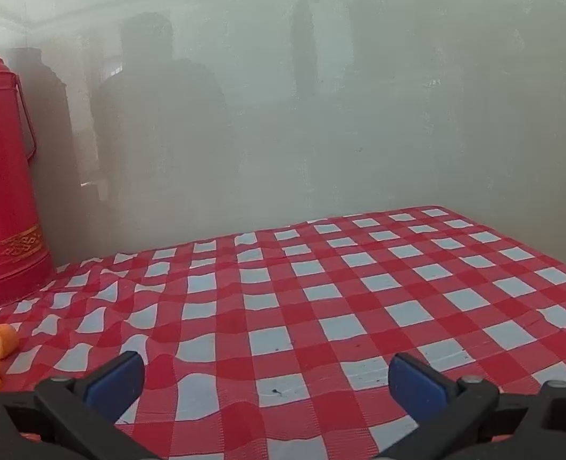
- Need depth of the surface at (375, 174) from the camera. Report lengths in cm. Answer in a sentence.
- I'd say 58.6 cm.
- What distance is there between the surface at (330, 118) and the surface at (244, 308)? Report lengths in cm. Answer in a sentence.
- That's roughly 33.4 cm.
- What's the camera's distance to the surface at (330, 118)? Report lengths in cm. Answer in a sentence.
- It's about 55.6 cm away.
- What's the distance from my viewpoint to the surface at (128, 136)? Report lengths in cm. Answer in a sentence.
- I'd estimate 51.6 cm.
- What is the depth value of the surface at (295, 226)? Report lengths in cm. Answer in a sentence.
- It's 55.6 cm away.
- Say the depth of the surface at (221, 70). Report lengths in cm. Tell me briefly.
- Around 51.6 cm.
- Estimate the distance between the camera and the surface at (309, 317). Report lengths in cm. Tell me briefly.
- 30.9 cm from the camera.
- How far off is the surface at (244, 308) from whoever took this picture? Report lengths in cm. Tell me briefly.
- Looks like 33.4 cm.
